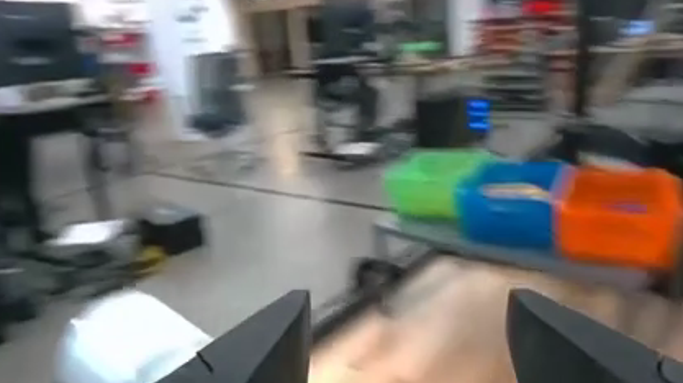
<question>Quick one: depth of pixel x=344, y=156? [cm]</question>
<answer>~507 centimetres</answer>
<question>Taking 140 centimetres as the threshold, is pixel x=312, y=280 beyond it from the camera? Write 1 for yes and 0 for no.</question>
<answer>1</answer>
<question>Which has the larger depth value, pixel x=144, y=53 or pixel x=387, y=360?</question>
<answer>pixel x=144, y=53</answer>
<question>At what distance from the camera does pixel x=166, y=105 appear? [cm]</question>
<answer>~458 centimetres</answer>
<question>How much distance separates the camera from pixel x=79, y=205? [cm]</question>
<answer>~361 centimetres</answer>
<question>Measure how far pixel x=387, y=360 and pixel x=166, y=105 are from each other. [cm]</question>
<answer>~434 centimetres</answer>
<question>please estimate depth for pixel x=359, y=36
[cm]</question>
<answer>~475 centimetres</answer>
